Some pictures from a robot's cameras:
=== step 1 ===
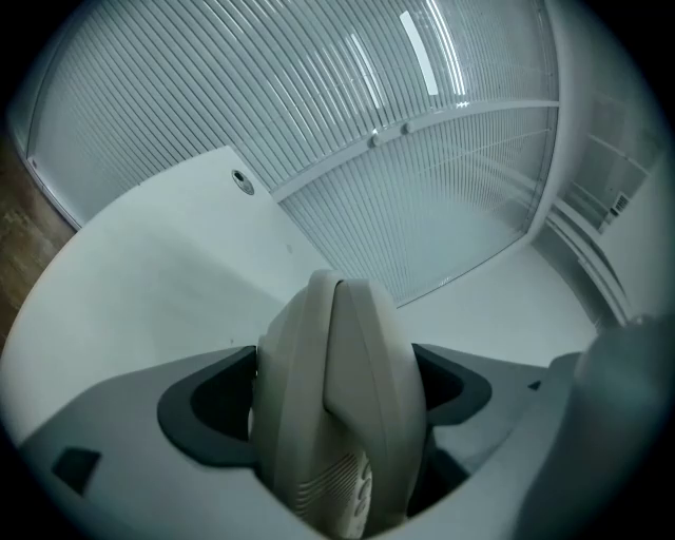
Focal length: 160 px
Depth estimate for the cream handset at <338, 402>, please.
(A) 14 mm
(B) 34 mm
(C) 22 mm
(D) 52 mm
(D) 52 mm
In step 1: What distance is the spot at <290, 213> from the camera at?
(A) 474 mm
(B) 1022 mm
(A) 474 mm
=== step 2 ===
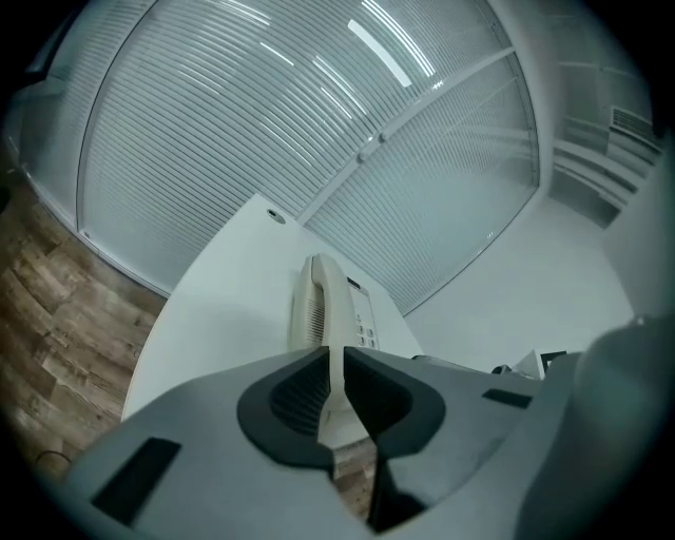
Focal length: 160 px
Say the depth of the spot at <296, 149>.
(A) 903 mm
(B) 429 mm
(B) 429 mm
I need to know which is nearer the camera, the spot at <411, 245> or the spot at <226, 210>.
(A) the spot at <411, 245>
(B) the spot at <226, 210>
(B) the spot at <226, 210>
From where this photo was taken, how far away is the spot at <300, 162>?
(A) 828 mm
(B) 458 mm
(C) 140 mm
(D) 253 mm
(B) 458 mm
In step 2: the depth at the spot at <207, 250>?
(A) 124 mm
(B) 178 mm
(B) 178 mm
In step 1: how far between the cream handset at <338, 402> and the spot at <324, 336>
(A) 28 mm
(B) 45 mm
(A) 28 mm
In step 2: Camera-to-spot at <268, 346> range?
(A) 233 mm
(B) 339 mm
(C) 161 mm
(C) 161 mm
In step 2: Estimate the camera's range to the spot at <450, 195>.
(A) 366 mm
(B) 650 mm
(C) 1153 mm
(B) 650 mm
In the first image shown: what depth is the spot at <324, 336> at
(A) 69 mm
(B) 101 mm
(A) 69 mm
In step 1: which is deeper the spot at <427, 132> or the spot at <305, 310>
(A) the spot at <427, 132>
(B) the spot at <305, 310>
(A) the spot at <427, 132>
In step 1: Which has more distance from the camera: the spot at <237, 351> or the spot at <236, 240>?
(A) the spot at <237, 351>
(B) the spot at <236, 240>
(B) the spot at <236, 240>
